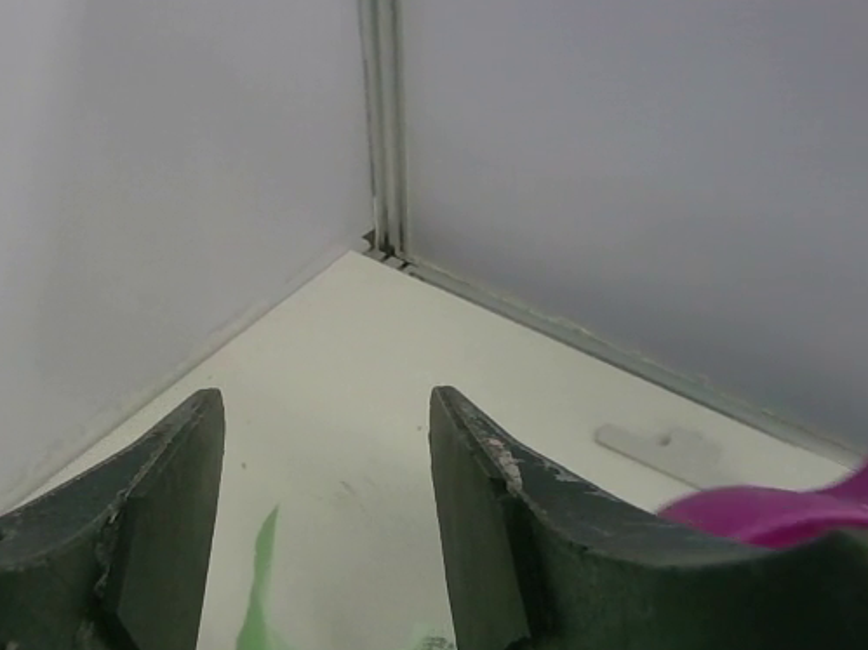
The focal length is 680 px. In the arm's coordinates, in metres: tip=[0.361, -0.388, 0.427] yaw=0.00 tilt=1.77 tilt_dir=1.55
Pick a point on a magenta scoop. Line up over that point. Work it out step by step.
Magenta scoop: at (759, 515)
Going straight down, the gripper lands: below the picture
Gap right in the picture ≈ 0.082 m
Gap up in the picture ≈ -0.030 m (measured in the arm's xy plane; from this camera angle, the point appears above the landing spot)
Picture right, in the arm's axes = (cos(yaw), sin(yaw)) = (cos(0.00), sin(0.00)) = (1.000, 0.000)
Picture up, in the arm's axes = (-sin(yaw), cos(yaw)) = (0.000, 1.000)
Move = gap right * picture right + gap up * picture up = 0.082 * (1.000, 0.000) + (-0.030) * (0.000, 1.000) = (0.082, -0.030) m
New position = tip + move = (0.361, -0.388) + (0.082, -0.030) = (0.443, -0.418) m
Length of the move = sqrt(0.082^2 + (-0.030)^2) = 0.087 m
Lined up before moving (within 0.02 m)? 0.087 >= 0.02, so no
